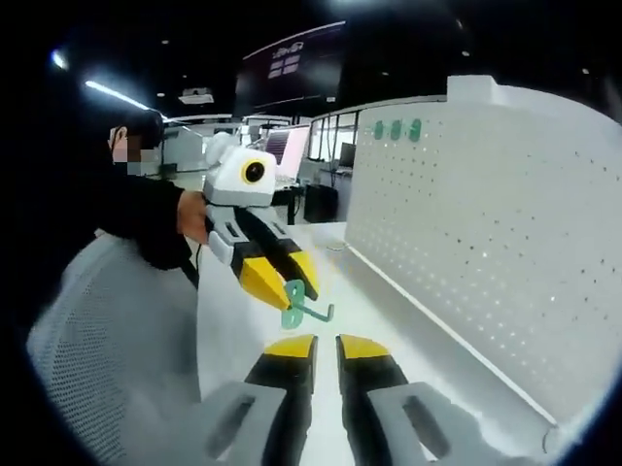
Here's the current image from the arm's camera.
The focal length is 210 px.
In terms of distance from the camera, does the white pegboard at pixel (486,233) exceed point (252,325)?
no

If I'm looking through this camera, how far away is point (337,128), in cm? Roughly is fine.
I'd say 474 centimetres.

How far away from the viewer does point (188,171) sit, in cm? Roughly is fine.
Its depth is about 484 centimetres.

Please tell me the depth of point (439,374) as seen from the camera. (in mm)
The camera is 206 millimetres from point (439,374).

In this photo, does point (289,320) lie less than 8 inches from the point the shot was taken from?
yes

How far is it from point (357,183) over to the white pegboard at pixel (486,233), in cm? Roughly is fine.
It comes to 34 centimetres.

